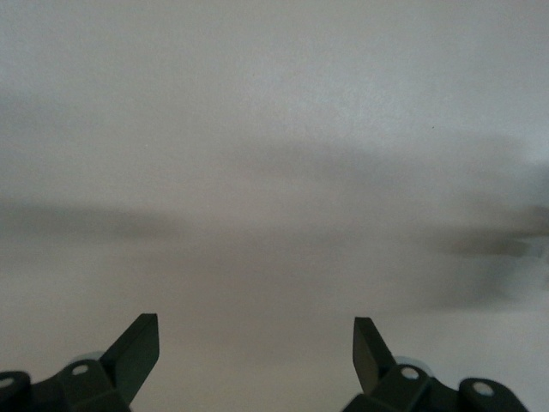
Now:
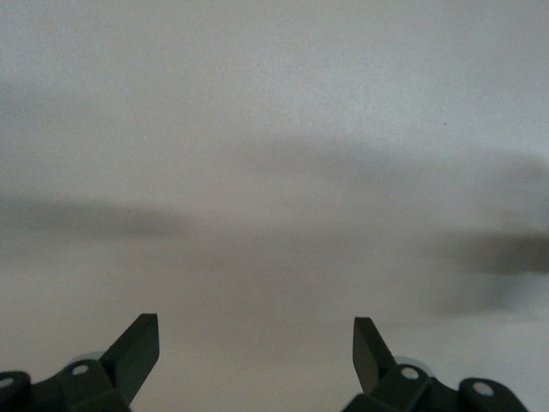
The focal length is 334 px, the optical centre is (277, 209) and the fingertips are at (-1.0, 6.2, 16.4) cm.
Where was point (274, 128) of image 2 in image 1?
[270, 134]
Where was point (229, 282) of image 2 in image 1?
[228, 283]
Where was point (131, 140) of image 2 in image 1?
[133, 148]
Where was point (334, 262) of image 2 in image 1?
[331, 261]
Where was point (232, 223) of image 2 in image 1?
[231, 225]
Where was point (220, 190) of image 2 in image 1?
[219, 194]
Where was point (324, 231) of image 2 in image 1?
[319, 232]
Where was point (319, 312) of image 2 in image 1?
[317, 310]
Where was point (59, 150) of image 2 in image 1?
[65, 159]
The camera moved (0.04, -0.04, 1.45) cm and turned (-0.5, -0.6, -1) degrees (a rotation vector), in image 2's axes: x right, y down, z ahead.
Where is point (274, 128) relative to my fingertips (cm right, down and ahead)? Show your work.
Same point in image 1: (270, 134)
Lens distortion: small
With the camera's turn undone = (270, 134) rotated by (0.5, 0.6, 1) degrees = (275, 131)
Disparity in y = 131 - 128 = 3 px, too small to triangulate
Estimated depth ~ 31.1 cm
Right of the camera = (x - centre x) * depth / focal length = (274 - 277) * 31.1 / 334 = -0.3 cm
Down from the camera = (y - centre y) * depth / focal length = (128 - 209) * 31.1 / 334 = -7.5 cm
From the fingertips = (right, down, depth) - fingertips = (-0.3, -7.5, 31.1) - (-1.0, 6.2, 16.4) = (0.7, -13.7, 14.7) cm
Would the fingertips close on that exact spot? no
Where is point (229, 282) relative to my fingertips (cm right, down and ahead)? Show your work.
Same point in image 1: (228, 283)
Lens distortion: small
With the camera's turn undone = (228, 283) rotated by (0.5, 0.6, 1) degrees = (230, 279)
Disparity in y = 279 - 282 = -3 px, too small to triangulate
Estimated depth ~ 34.5 cm
Right of the camera = (x - centre x) * depth / focal length = (229 - 277) * 34.5 / 334 = -5.0 cm
Down from the camera = (y - centre y) * depth / focal length = (282 - 209) * 34.5 / 334 = 7.5 cm
From the fingertips = (right, down, depth) - fingertips = (-5.0, 7.5, 34.5) - (-1.0, 6.2, 16.4) = (-4.0, 1.3, 18.1) cm
Would the fingertips close on that exact spot? no
